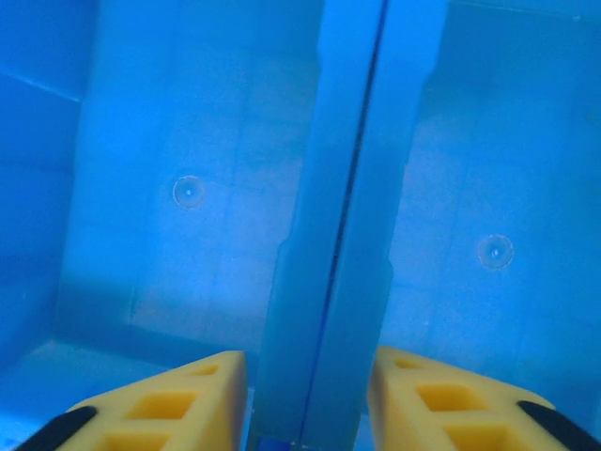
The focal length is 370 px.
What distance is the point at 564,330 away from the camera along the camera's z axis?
6.79 inches

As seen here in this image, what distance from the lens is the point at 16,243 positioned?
0.17m

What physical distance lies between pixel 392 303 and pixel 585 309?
9.0cm

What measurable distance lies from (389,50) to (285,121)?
0.355ft

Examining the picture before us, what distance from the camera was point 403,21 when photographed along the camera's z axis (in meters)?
0.07

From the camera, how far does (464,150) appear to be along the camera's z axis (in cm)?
17.2

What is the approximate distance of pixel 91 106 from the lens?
0.599 feet

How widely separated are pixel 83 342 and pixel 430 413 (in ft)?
0.64

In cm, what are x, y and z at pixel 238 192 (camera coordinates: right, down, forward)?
(-3.1, -1.7, 18.1)

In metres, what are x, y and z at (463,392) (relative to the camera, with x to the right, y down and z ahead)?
(0.031, 0.032, 0.070)

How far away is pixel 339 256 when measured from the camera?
77mm

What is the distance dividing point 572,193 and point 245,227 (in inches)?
6.09

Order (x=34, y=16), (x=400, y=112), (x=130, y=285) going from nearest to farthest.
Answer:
(x=400, y=112) < (x=34, y=16) < (x=130, y=285)

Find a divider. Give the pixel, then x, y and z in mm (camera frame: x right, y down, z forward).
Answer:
(329, 236), at (6, 2, 77)

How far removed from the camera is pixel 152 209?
18.7 centimetres

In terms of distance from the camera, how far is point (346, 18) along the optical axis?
7.3 cm

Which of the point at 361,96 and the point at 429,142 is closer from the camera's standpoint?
the point at 361,96

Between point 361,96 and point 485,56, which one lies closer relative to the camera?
point 361,96
